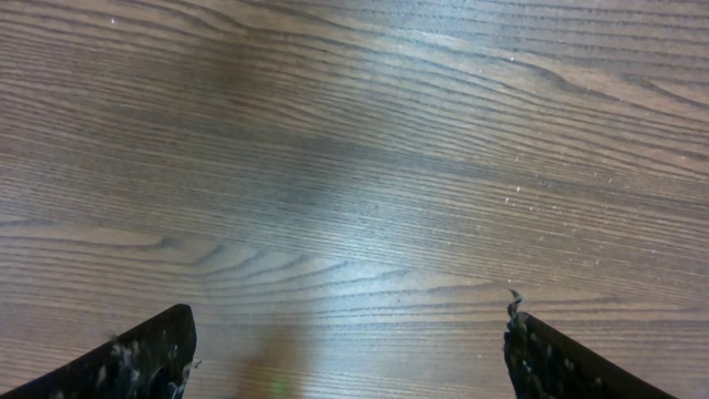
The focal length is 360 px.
[request] Pixel (345,42) is how far from the camera?
[reply] 21.0cm
[request] how far pixel (322,310) from pixel (638,368)
[reply] 30.1cm
[request] What's the as-the-crow-flies distance from pixel (465,131) to pixel (478,116)?
[reply] 1.2cm
